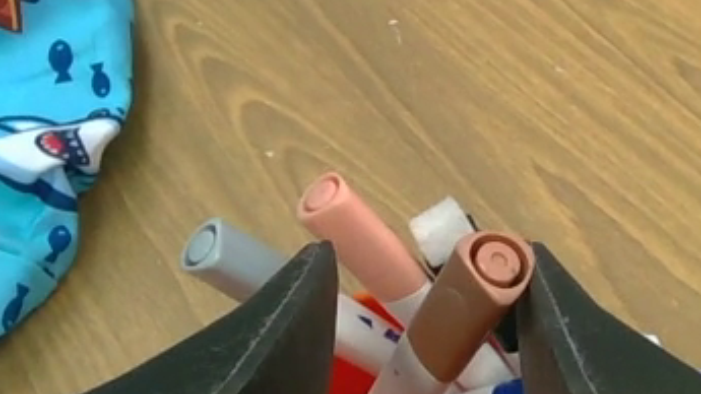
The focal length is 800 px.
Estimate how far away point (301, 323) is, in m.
0.116
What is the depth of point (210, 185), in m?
0.321
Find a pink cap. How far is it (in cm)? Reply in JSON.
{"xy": [336, 214], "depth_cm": 15.5}
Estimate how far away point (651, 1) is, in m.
0.398
